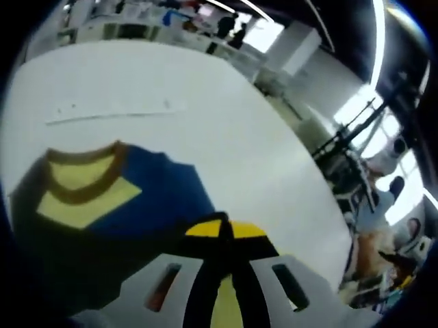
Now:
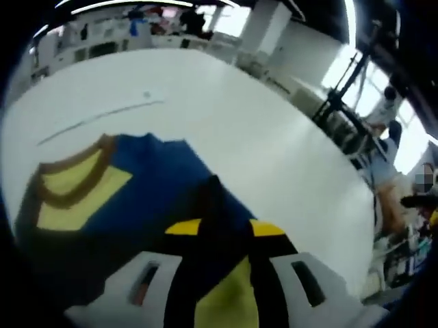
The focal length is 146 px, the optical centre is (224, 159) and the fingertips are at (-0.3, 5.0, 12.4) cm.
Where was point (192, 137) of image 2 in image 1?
[200, 159]
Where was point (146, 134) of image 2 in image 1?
[159, 152]
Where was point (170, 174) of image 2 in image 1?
[175, 197]
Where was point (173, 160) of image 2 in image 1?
[180, 184]
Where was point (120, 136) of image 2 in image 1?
[134, 147]
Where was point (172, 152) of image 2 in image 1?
[180, 176]
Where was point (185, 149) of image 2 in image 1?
[193, 176]
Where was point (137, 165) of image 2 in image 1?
[147, 181]
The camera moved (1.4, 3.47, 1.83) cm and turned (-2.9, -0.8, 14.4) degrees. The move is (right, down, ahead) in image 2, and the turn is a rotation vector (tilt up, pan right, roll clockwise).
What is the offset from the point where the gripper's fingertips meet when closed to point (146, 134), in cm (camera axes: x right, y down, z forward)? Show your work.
Match in image 1: (159, 152)
Lens distortion: too large to triangulate
Depth ≈ 16.5 cm
Right of the camera ≈ -10.0 cm
Down from the camera ≈ -3.3 cm
From the fingertips = (right, down, depth) - fingertips = (-10.0, -3.3, 16.5) - (-0.3, 5.0, 12.4) = (-9.7, -8.3, 4.1) cm
If I closed now, would that point be between the fingertips? no
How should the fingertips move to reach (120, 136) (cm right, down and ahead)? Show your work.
Match in image 1: (134, 147)
Lens distortion: too large to triangulate
Depth ≈ 15.1 cm
Right of the camera ≈ -13.5 cm
Down from the camera ≈ -3.0 cm
From the fingertips = (right, down, depth) - fingertips = (-13.5, -3.0, 15.1) - (-0.3, 5.0, 12.4) = (-13.2, -8.0, 2.7) cm
If I closed now, would that point be between the fingertips? no
